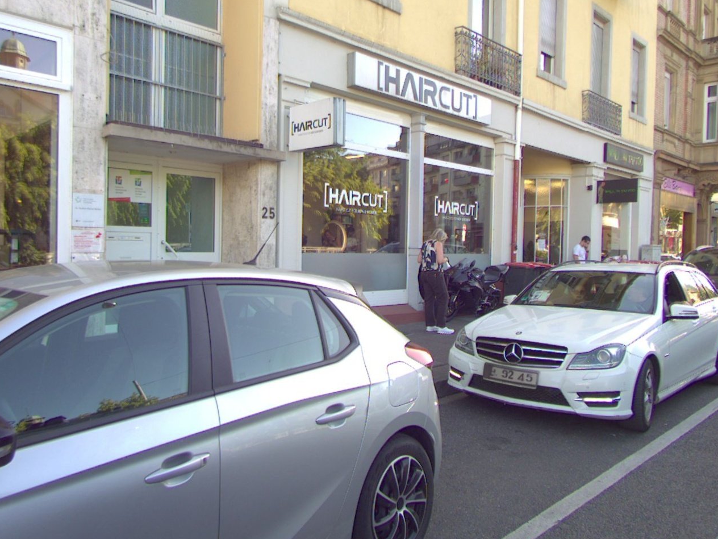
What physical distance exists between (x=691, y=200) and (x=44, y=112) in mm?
22324

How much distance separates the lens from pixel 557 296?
23.8ft

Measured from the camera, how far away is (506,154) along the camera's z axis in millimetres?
12453

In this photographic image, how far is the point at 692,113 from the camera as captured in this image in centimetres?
2179

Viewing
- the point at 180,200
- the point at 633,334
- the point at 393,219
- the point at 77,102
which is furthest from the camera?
the point at 393,219

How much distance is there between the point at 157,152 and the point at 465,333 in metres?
4.50

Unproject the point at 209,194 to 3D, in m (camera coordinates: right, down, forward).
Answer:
(-2.29, -1.10, 8.39)

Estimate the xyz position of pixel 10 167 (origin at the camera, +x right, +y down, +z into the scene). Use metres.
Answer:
(-4.98, -1.40, 7.48)

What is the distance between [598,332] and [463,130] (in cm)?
703

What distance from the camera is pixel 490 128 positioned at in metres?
12.0

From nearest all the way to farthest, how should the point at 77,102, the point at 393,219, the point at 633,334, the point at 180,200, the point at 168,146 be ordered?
1. the point at 633,334
2. the point at 77,102
3. the point at 168,146
4. the point at 180,200
5. the point at 393,219

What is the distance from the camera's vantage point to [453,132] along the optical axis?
1127 centimetres

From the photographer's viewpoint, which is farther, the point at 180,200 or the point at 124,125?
the point at 180,200

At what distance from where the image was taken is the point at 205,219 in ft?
27.8

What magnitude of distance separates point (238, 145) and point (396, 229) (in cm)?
414

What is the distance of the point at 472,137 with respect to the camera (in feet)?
38.7

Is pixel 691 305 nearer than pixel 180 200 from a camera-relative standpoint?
Yes

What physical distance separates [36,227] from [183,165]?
2068 mm

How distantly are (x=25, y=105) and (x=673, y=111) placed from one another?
832 inches

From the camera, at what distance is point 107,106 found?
19.4 feet

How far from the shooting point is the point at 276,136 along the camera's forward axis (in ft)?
25.3

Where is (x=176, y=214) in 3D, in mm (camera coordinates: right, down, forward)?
(-3035, -880, 9053)

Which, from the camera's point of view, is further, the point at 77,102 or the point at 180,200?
the point at 180,200
